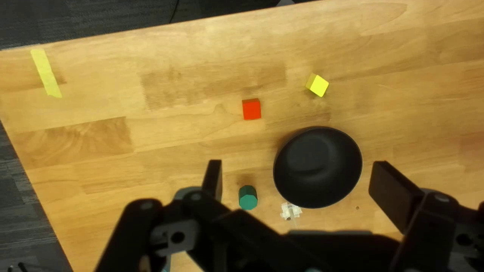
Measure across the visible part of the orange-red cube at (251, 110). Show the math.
True size ≈ 3.9 cm
Edge pixels: (250, 99), (252, 119)
Size in the image = √((252 - 250)² + (119 - 99)²) = 20 px
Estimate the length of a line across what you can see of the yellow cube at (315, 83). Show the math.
True size ≈ 3.8 cm
Edge pixels: (308, 79), (326, 90)
Size in the image = √((326 - 308)² + (90 - 79)²) = 21 px
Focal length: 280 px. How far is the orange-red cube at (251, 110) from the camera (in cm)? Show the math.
Distance from the camera = focal length · true size / size in the image = 280 · 3.9 / 20 = 54.6 cm
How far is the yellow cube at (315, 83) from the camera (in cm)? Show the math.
Distance from the camera = focal length · true size / size in the image = 280 · 3.8 / 21 = 50.7 cm
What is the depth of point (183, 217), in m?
0.111
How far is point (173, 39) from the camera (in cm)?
49.5
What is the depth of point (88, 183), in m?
0.583
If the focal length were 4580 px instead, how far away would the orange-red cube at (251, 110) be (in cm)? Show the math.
Distance from the camera = focal length · true size / size in the image = 4580 · 3.9 / 20 = 893.1 cm
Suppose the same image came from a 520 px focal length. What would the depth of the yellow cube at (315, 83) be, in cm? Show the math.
Distance from the camera = focal length · true size / size in the image = 520 · 3.8 / 21 = 94.1 cm
